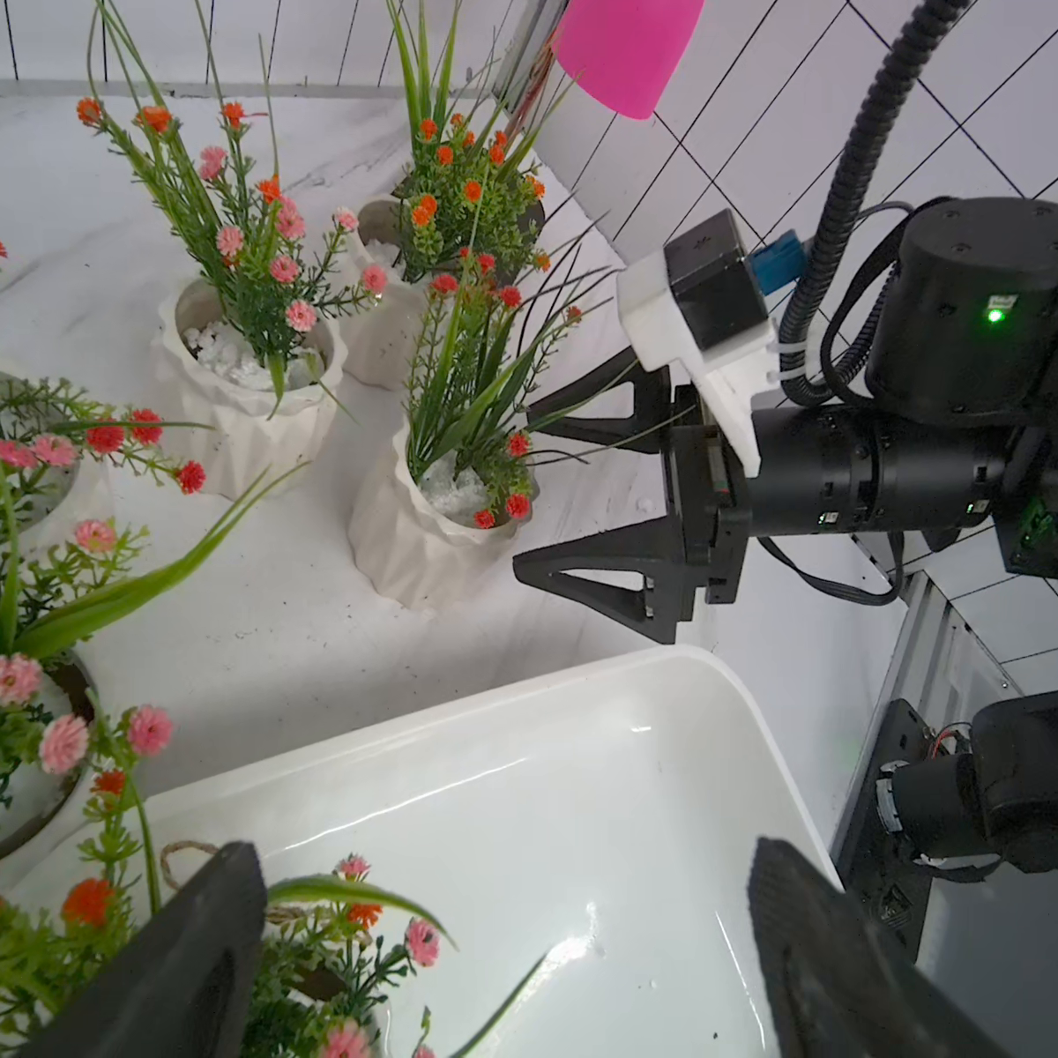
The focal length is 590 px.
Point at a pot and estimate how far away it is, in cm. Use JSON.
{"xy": [421, 556], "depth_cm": 30.6}
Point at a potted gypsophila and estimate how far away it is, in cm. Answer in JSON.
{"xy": [457, 457], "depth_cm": 31.8}
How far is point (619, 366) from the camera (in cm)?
30.5
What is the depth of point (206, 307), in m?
0.283
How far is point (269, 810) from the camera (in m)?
0.234
